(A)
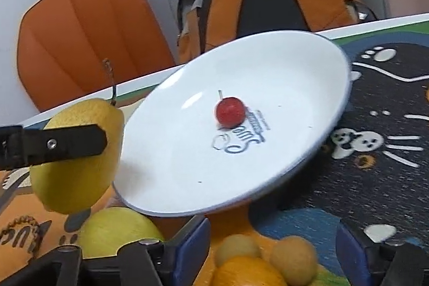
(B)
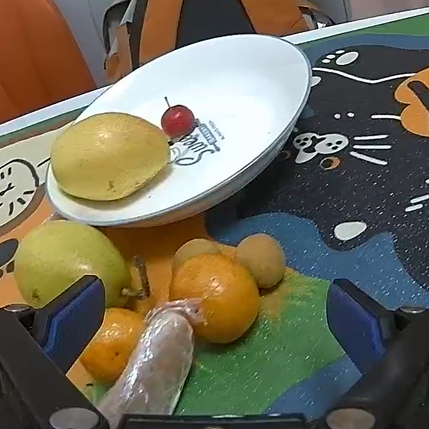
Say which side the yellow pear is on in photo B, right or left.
left
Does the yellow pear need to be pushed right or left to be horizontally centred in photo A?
right
